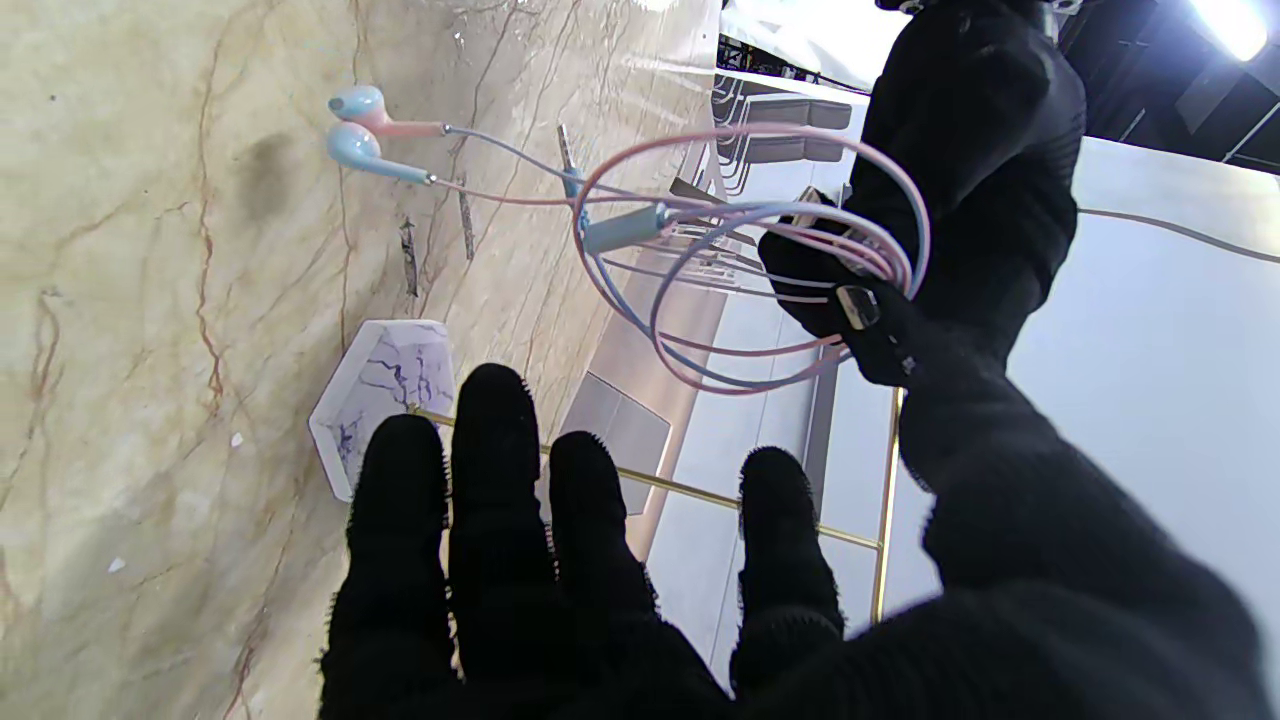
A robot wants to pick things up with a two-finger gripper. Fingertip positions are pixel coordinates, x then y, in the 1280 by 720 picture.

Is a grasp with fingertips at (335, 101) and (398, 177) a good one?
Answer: No

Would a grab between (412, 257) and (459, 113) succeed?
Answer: No

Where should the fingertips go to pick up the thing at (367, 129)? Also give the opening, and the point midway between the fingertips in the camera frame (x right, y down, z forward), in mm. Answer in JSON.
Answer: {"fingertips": [[365, 200], [374, 83]], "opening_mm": 45, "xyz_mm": [-108, -87, 218]}

